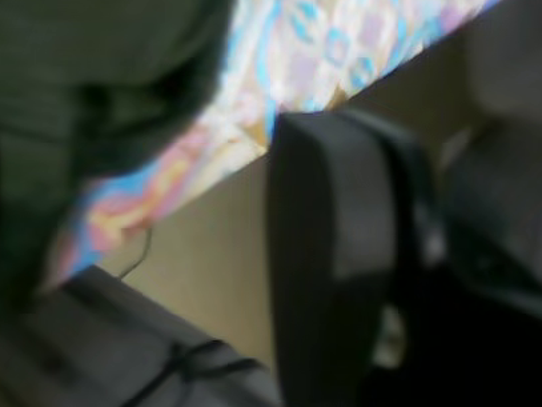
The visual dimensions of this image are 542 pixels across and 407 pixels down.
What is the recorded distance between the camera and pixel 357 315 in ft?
0.29

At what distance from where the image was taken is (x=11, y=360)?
0.25 meters

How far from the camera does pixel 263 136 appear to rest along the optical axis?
0.832 ft

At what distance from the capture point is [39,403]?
0.24 m

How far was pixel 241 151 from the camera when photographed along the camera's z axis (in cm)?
24.7

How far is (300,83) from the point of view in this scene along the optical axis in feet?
0.85

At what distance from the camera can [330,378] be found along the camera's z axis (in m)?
0.09
